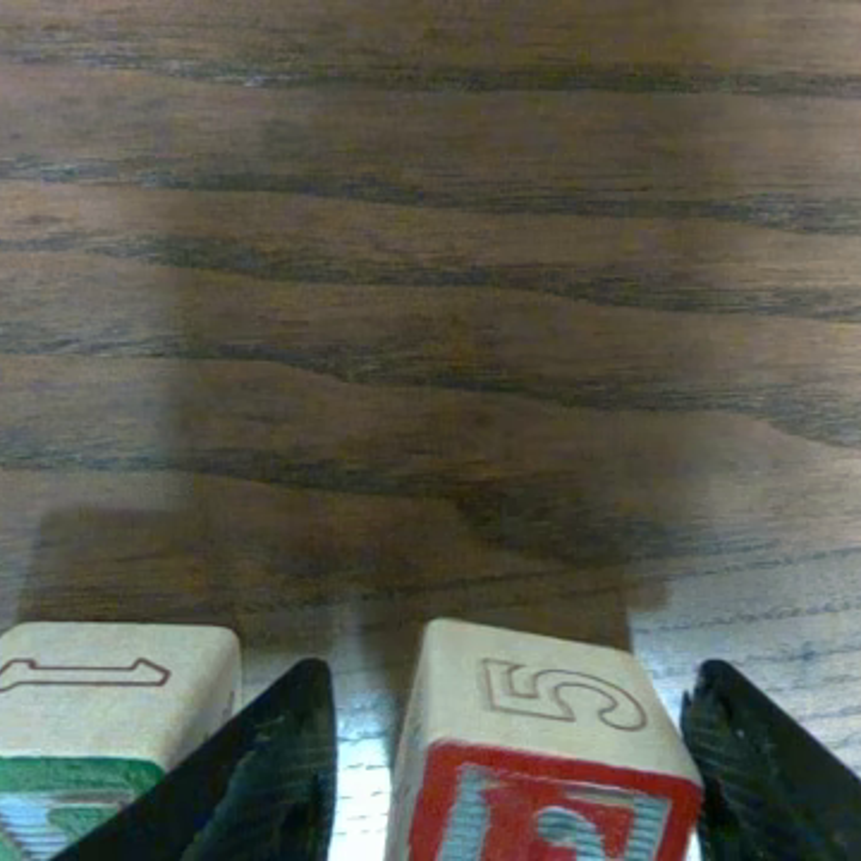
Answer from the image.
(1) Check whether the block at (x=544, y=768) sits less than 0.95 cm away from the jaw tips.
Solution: no
